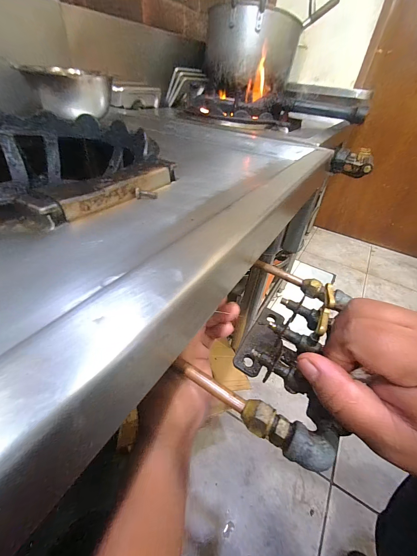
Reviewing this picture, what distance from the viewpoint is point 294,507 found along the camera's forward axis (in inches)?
24.91

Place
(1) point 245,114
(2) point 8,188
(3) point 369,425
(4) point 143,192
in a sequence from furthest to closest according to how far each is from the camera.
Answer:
(1) point 245,114, (2) point 8,188, (4) point 143,192, (3) point 369,425

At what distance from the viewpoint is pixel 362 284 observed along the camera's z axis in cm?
144.8

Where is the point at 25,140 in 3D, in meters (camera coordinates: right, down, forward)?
(-0.294, -0.222, 0.393)

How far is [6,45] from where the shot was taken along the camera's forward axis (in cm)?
49.2

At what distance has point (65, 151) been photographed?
41.2 cm

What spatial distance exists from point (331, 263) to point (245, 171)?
1.48m

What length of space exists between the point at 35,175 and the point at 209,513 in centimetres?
84.0

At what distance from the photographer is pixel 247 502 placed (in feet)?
2.08

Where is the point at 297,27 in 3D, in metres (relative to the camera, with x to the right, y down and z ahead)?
(0.288, -0.813, 0.792)

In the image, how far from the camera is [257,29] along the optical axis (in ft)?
2.49

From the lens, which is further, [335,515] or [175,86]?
[175,86]

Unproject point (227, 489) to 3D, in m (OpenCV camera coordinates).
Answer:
(0.049, 0.564, 0.651)

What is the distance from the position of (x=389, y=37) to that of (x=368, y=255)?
120.6 centimetres

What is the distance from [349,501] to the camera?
0.63 m

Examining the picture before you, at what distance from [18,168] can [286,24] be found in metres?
0.94

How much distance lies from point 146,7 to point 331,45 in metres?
1.15

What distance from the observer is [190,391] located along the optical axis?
0.18 m

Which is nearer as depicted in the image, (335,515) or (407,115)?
(335,515)

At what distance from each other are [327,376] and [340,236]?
2.04 m

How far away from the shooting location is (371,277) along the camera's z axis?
1.50 m

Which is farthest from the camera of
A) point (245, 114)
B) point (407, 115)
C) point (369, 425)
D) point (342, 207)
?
point (342, 207)
